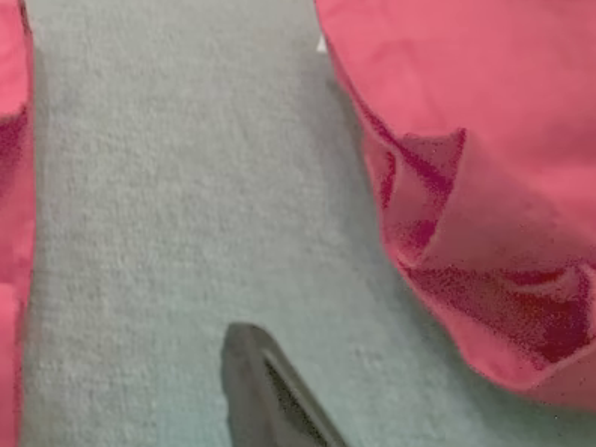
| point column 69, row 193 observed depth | 16.2 centimeters |
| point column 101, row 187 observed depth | 16.7 centimeters |
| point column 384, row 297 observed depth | 16.8 centimeters |
